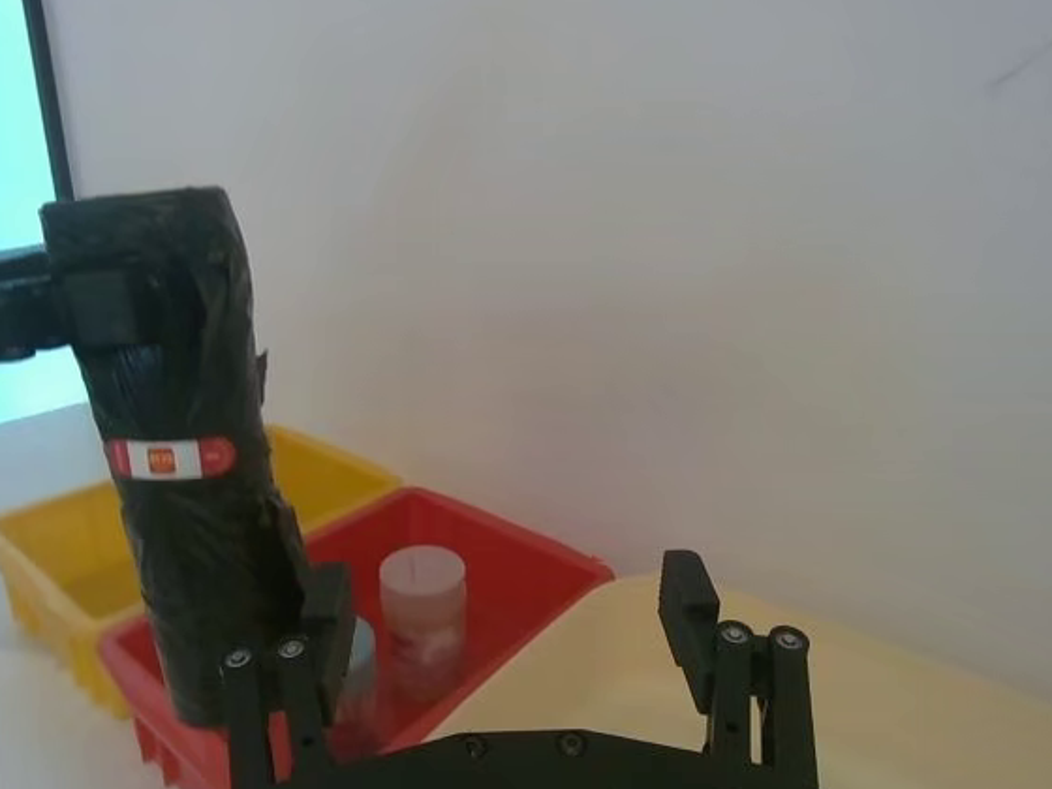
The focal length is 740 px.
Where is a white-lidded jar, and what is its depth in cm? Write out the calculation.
Position in the image: (423, 579)
Edges: (422, 545), (422, 699)
Size in the image = 699 − 545 = 154 px
Physical size ≈ 8.9 cm
Depth = focal length × physical size / size in the image = 740 × 8.9 / 154 = 42.8 cm
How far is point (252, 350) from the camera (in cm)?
21.4
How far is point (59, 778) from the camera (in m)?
0.388
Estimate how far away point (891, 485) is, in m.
0.407
